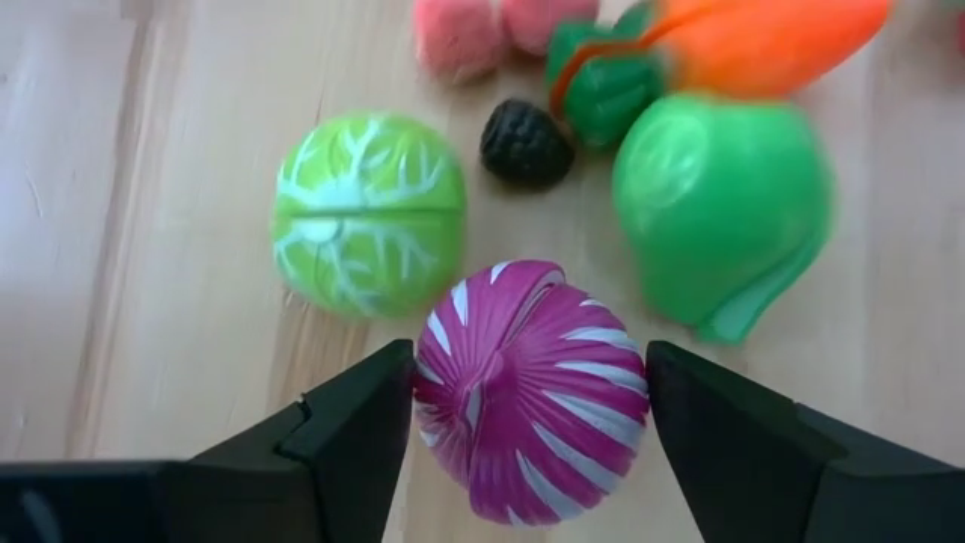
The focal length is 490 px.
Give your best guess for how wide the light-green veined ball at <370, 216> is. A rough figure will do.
4 centimeters

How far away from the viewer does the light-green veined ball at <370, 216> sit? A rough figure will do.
11 centimeters

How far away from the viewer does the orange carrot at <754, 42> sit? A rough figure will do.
12 centimeters

